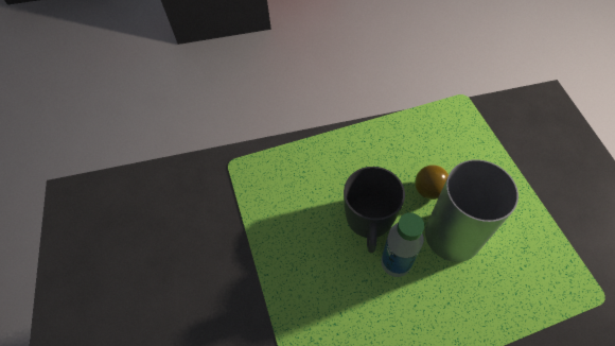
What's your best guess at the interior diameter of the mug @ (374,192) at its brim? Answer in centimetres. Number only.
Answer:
8
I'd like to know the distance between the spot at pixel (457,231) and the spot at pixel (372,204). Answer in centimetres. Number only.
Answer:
15
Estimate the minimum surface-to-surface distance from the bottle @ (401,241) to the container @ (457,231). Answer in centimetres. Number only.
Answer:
3
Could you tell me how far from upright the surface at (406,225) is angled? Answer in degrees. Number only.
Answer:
89
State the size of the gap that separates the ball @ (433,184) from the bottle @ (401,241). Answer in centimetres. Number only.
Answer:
8
